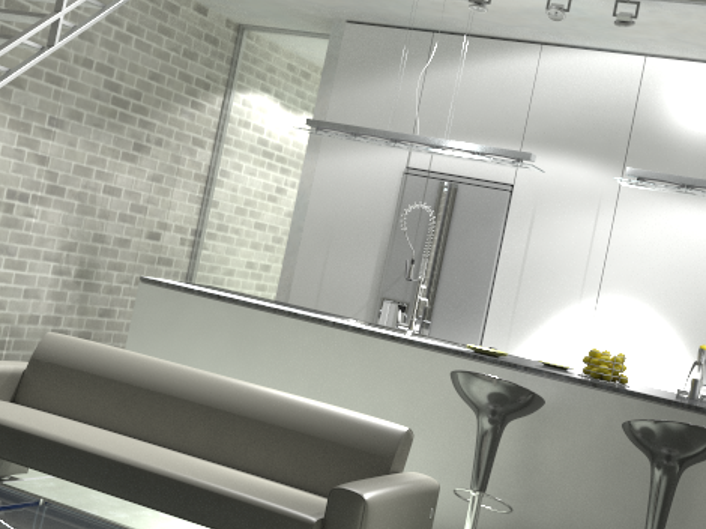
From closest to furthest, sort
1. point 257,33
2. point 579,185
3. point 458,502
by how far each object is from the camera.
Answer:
point 458,502 < point 579,185 < point 257,33

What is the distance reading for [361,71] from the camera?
370 inches

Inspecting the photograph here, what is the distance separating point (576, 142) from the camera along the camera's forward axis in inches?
347

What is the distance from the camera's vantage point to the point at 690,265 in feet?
27.9

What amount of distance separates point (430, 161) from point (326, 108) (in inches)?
34.4

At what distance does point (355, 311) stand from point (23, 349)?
2282 millimetres

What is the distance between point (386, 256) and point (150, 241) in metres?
1.88

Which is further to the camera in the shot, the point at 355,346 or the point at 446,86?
the point at 446,86

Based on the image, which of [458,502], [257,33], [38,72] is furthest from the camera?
[257,33]

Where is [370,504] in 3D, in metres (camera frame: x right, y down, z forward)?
(0.05, 0.83, 4.70)

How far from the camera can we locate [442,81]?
9185mm

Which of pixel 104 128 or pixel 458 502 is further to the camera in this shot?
pixel 104 128

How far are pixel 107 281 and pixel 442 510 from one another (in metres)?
3.51

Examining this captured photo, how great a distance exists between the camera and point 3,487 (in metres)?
4.69

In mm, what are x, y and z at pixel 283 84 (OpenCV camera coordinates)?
(-544, -1401, 10352)

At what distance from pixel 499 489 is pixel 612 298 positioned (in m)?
2.19

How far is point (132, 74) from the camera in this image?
9.25 m

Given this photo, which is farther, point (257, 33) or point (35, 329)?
point (257, 33)

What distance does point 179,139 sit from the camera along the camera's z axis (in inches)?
394

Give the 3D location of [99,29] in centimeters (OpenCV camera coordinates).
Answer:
(-170, -158, 878)

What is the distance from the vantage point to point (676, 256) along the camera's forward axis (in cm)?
854

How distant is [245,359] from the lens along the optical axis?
7461 millimetres

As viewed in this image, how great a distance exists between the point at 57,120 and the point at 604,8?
3.49 meters
